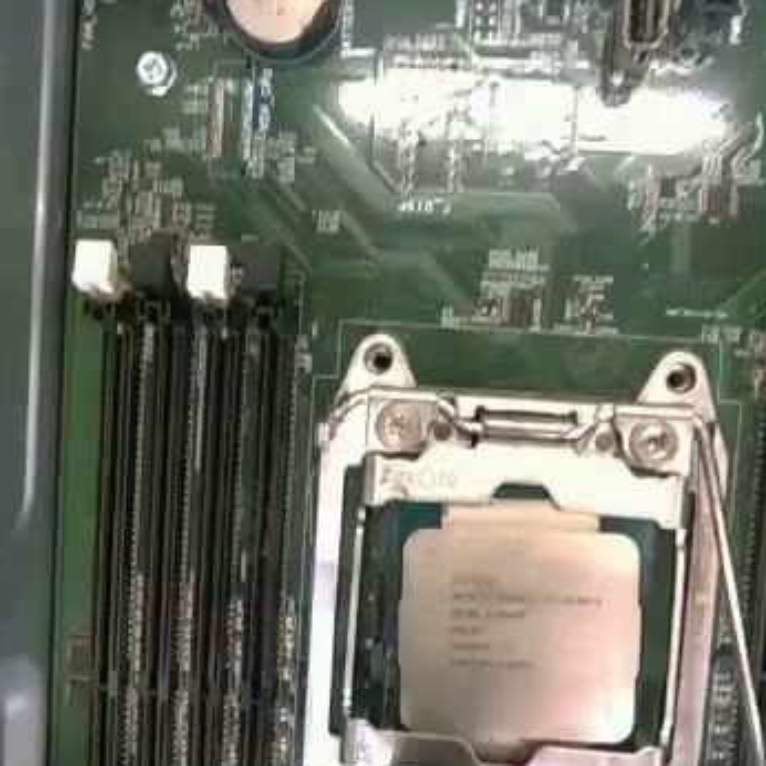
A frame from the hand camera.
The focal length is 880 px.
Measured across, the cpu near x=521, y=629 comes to 4 cm.
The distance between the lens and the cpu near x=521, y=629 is 16 cm.
